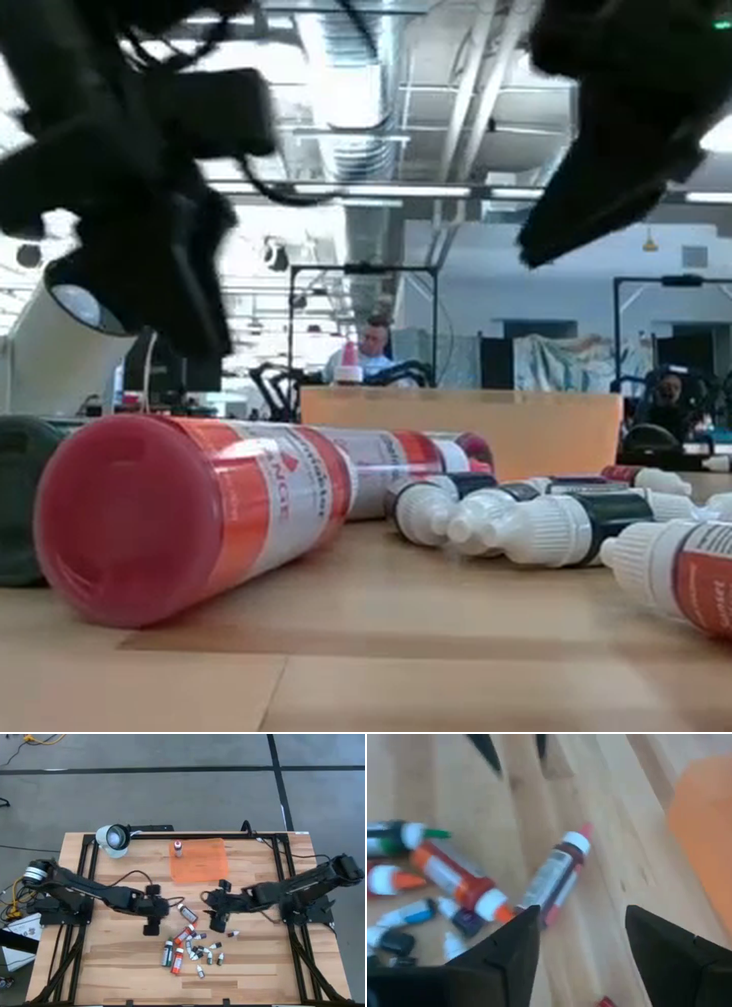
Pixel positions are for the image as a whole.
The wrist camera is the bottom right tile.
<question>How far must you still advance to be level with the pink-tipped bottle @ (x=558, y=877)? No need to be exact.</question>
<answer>Around 11 cm forward.</answer>
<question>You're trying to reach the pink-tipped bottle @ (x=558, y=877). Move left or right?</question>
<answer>Confirmed: left.</answer>
